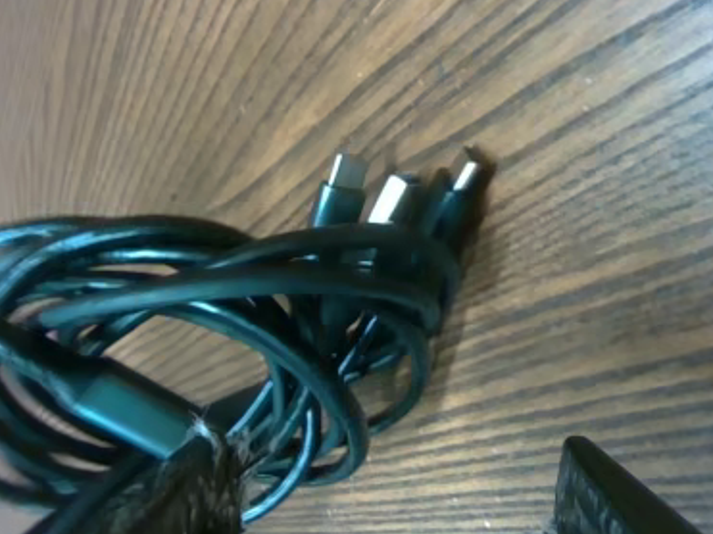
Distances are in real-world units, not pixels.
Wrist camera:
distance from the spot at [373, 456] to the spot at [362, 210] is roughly 7.2 cm
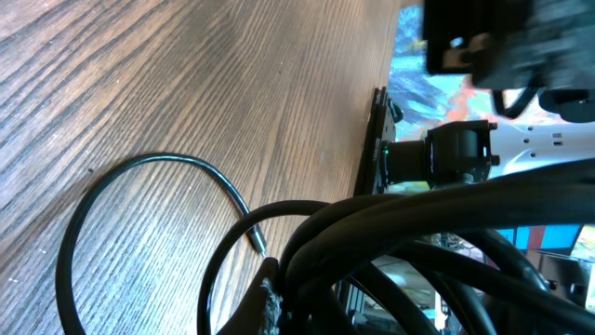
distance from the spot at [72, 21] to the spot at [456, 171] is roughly 39.6 cm
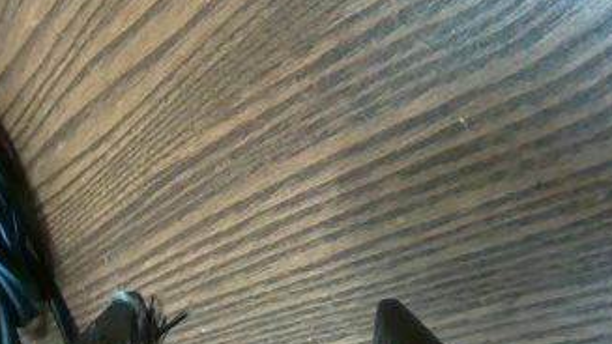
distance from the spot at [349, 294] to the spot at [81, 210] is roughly 10.6 cm
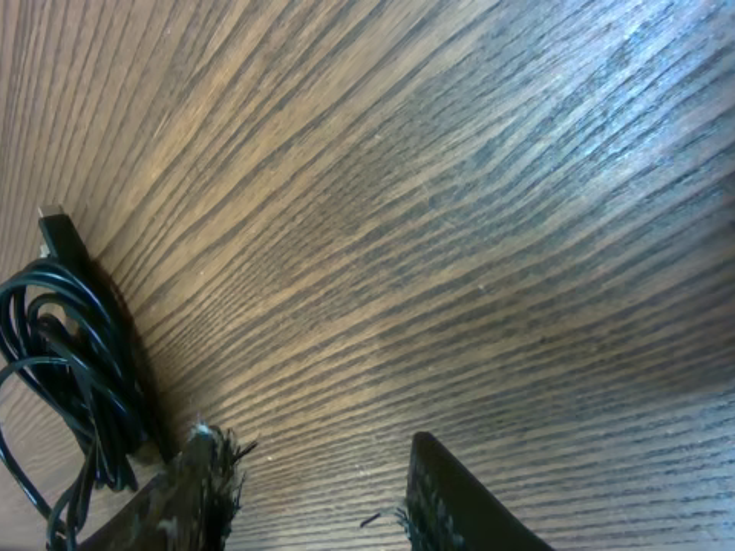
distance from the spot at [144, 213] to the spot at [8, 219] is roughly 14.0 cm
